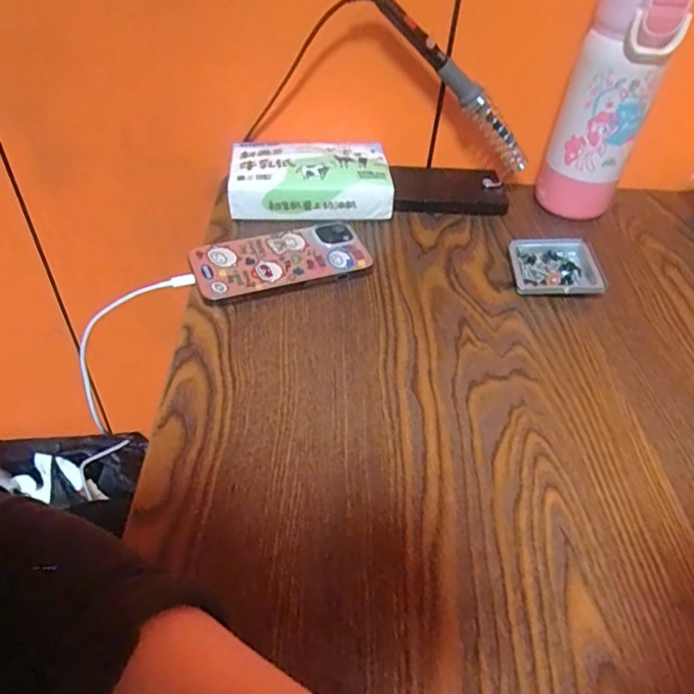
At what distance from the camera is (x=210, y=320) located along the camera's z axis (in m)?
0.416

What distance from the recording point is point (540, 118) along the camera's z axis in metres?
0.527

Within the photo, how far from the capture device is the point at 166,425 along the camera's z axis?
346 millimetres

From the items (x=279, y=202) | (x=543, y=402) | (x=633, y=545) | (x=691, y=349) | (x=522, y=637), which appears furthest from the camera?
(x=279, y=202)

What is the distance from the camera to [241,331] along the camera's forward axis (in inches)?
15.93

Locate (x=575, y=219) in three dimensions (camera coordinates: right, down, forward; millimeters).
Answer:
(214, -119, 522)

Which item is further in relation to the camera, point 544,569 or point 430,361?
point 430,361

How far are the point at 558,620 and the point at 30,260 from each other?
71.2 centimetres

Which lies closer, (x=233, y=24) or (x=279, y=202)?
(x=233, y=24)

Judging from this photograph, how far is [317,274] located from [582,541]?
26.2cm

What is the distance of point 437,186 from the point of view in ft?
1.843

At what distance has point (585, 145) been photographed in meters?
0.469

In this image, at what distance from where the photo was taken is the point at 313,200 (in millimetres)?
478

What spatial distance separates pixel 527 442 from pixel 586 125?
0.913ft

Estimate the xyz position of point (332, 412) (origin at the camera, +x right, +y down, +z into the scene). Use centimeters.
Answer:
(-0.9, 4.2, 35.8)

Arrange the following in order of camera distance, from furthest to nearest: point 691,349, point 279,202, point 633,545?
1. point 279,202
2. point 691,349
3. point 633,545

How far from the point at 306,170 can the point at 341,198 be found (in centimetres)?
3.7

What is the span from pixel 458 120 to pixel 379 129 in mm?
100

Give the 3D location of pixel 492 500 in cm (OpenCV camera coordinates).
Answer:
(8.4, 8.9, 32.2)

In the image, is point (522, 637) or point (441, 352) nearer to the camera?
point (522, 637)

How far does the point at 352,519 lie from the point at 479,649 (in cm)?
8.8

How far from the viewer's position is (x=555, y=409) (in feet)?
1.217

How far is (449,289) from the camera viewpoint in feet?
1.465
